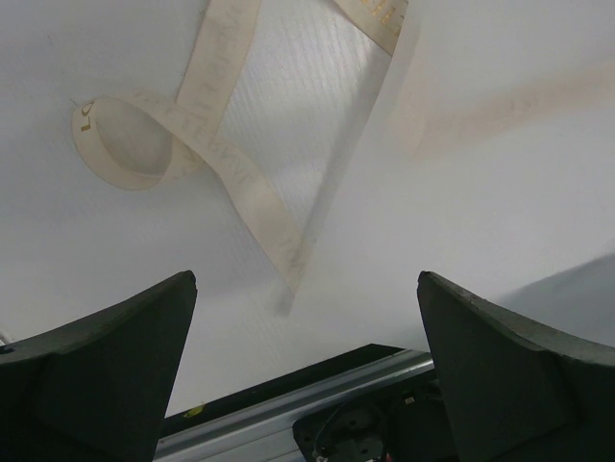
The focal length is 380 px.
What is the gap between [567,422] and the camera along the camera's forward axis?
63 mm

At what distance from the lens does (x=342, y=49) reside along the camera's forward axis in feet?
0.657

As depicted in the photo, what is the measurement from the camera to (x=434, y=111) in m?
0.222

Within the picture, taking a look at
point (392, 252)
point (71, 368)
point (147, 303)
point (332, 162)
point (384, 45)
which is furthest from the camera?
point (392, 252)

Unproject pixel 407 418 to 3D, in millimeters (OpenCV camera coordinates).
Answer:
(78, 143, 297)

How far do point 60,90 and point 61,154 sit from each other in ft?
0.107

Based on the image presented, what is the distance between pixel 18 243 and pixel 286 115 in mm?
173

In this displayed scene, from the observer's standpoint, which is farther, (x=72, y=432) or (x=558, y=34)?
(x=558, y=34)

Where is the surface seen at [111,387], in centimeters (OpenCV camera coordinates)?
(-4.6, 3.5, 8.7)

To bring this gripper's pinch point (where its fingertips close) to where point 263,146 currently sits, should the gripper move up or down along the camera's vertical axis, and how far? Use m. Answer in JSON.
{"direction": "up", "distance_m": 0.069}

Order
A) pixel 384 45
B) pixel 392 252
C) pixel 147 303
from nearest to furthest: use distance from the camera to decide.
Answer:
pixel 147 303 < pixel 384 45 < pixel 392 252

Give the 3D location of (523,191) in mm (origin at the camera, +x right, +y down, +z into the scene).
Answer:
(145, -31, 255)

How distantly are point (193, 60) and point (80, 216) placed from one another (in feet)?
0.362

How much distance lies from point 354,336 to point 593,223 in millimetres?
196

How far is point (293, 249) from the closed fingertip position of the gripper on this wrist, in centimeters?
9.8

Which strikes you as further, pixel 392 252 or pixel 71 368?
pixel 392 252

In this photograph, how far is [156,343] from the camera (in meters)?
0.111

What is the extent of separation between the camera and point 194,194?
0.726ft

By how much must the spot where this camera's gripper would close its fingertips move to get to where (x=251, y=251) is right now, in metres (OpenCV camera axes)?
(-0.036, -0.008, 0.093)

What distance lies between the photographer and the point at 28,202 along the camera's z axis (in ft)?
0.685

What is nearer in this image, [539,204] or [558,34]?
[558,34]

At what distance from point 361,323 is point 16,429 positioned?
24.0cm

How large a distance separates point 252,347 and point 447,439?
159mm

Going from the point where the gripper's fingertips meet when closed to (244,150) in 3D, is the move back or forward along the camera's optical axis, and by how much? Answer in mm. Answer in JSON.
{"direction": "forward", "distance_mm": 66}

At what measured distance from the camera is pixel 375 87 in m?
0.211

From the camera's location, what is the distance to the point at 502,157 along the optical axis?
0.241 metres

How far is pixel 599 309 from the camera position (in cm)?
31.7
